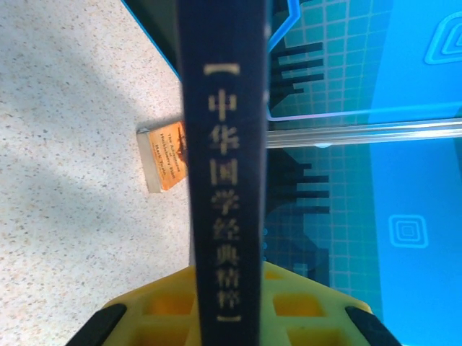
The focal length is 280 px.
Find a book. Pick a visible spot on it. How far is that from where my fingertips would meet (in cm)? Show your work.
Where the fingertips would meet: pixel (234, 275), depth ~ 9.3 cm
Book: pixel (162, 145), depth ~ 49.9 cm
Ahead = object depth - fingertip depth = 49.9 - 9.3 = 40.6 cm
Right of the fingertips ~ -12.2 cm
Down from the fingertips ~ -8.2 cm
Total distance = sqrt(ahead**2 + right**2 + down**2) = sqrt(40.6**2 + (-12.2)**2 + (-8.2)**2) = 43.2 cm
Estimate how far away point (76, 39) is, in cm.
35.5
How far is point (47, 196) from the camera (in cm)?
31.1
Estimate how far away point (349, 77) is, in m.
0.59
